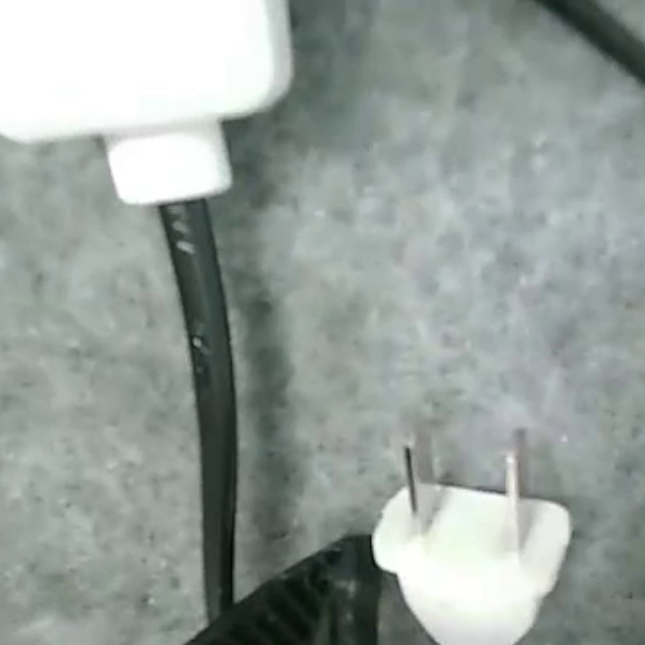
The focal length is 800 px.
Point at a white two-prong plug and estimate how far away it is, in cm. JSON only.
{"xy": [474, 556], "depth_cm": 10.5}
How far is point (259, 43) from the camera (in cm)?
7.2
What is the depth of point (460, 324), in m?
0.10
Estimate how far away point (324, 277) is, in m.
0.10
